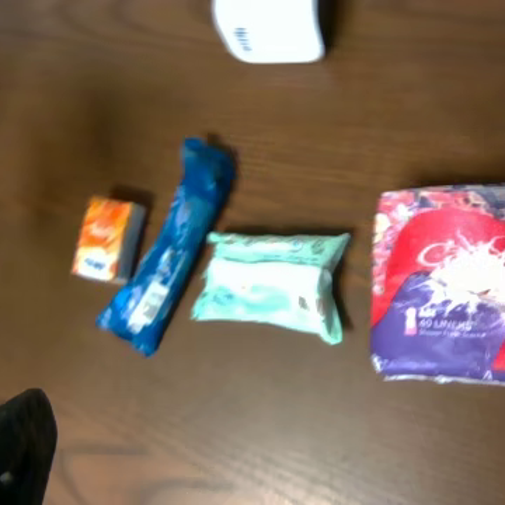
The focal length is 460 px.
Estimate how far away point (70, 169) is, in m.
0.493
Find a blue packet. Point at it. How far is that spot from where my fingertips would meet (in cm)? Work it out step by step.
Where the fingertips would meet: pixel (269, 417), depth ≈ 9.5 cm
Blue packet: pixel (136, 314), depth ≈ 38.9 cm
Forward = object depth - fingertip depth = 38.9 - 9.5 = 29.4 cm
Right of the fingertips ≈ -11.4 cm
Down from the fingertips ≈ 2.0 cm
Distance = sqrt(forward^2 + right^2 + down^2) = sqrt(29.4^2 + (-11.4)^2 + 2.0^2) = 31.6 cm
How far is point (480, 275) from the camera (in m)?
0.275
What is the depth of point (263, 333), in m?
0.379
